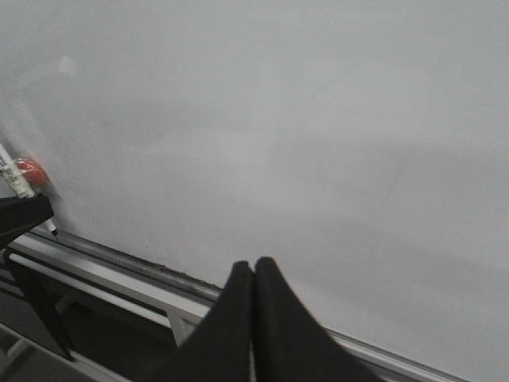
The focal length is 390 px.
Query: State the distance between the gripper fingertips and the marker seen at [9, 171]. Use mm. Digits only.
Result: 346
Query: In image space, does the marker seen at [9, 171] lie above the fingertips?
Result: yes
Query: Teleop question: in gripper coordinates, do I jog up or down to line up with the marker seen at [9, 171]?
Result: down
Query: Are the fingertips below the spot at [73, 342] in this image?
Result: no
